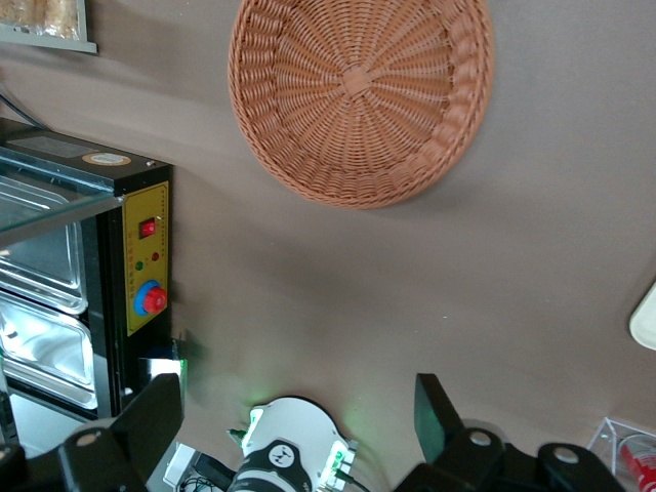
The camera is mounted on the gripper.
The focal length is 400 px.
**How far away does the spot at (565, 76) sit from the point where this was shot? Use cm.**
42.2 cm

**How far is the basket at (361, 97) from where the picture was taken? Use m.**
0.481 m

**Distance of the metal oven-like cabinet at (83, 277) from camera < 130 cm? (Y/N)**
Y

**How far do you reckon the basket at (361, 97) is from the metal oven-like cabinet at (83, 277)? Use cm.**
46.9 cm

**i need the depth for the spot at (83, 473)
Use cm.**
9.1 cm

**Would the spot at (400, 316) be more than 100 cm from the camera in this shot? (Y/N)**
N

